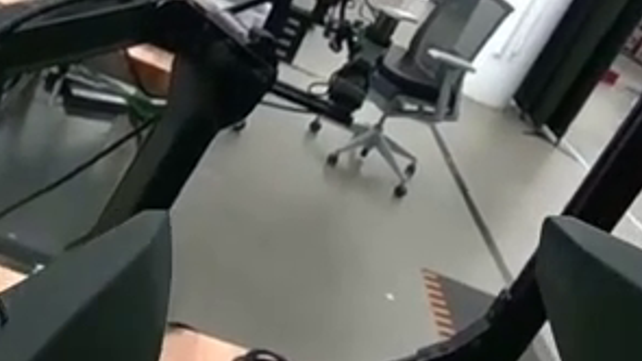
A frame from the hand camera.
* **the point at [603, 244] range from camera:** 0.096 m
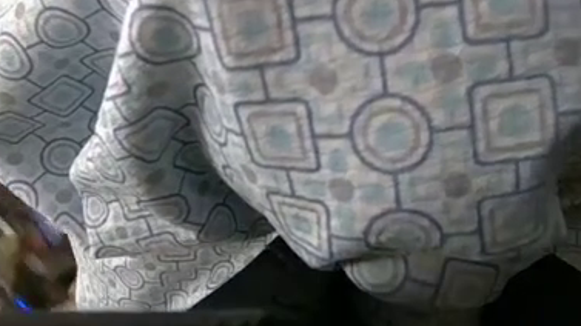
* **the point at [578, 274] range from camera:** 0.064 m
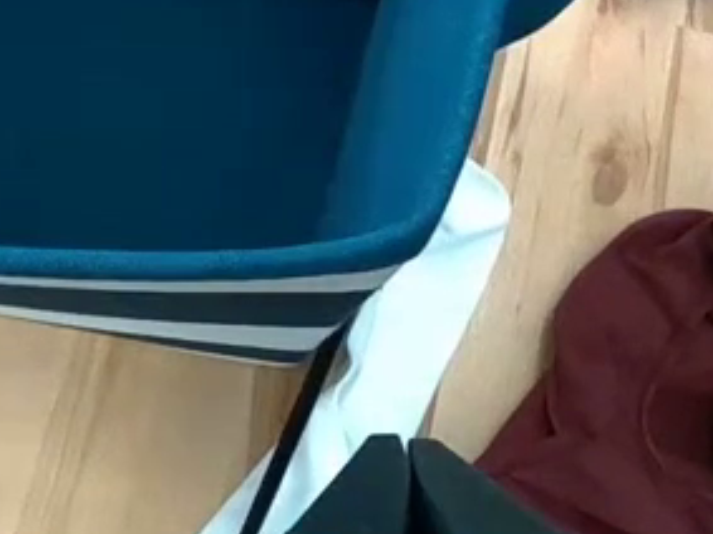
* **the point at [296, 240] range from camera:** 0.393 m
